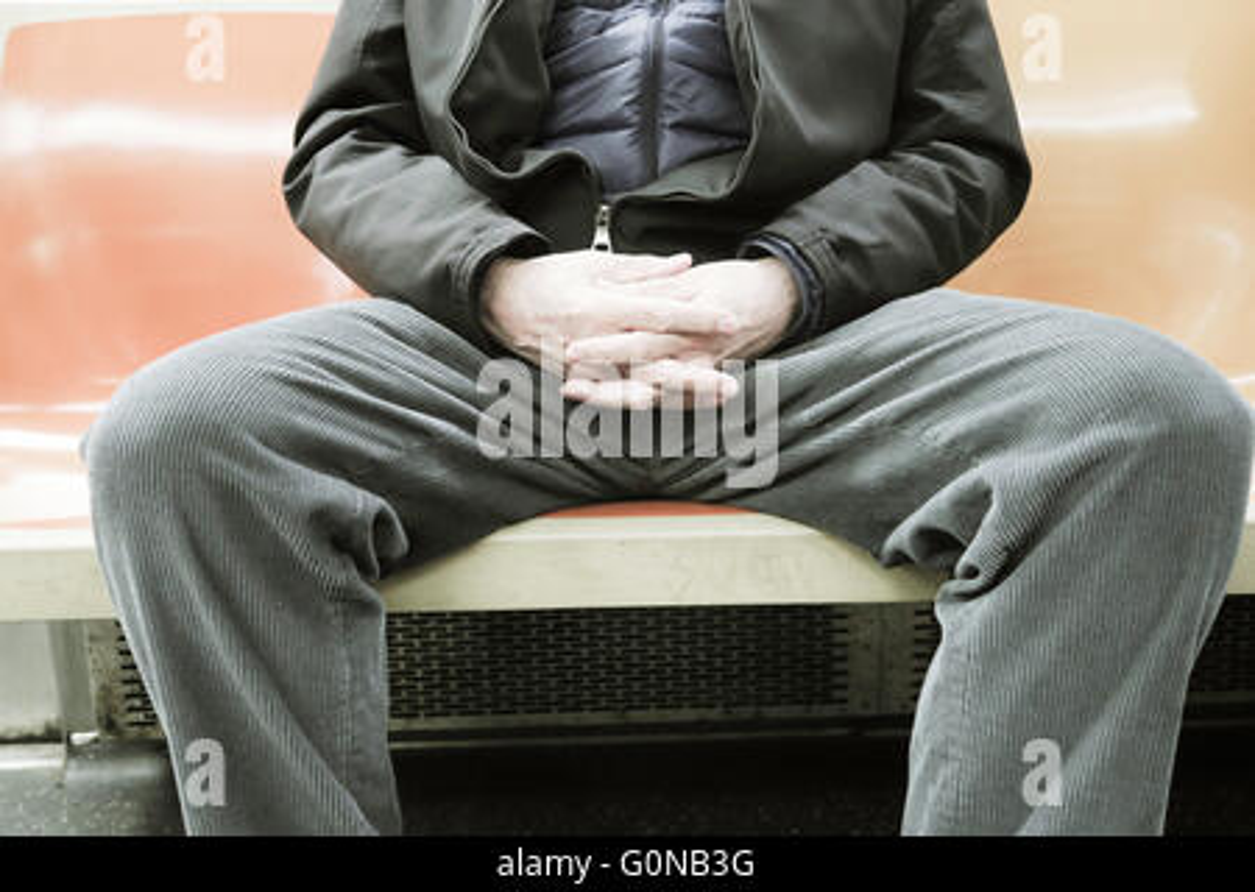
- I need to know which of the perforated metal grille at column 617, row 659 and the jacket cuff at column 481, row 268 is farther from the camera.
- the perforated metal grille
- How far back from the lens is the point at column 1175, row 550? Roughly is fine.
- about 107 cm
- is the point at column 662, row 349 closer than 200 cm to the camera
- yes
- what's the real distance the point at column 985, row 489 to the perforated metal grille at column 617, row 659
Roughly is fine.
- about 57 cm
- Work out how far the point at column 955, row 712 is from the camera's viewpoint. Roughly is fine.
- about 109 cm
- Let me know whether the point at column 985, row 489 is farther from the camera than 200 cm.
- no
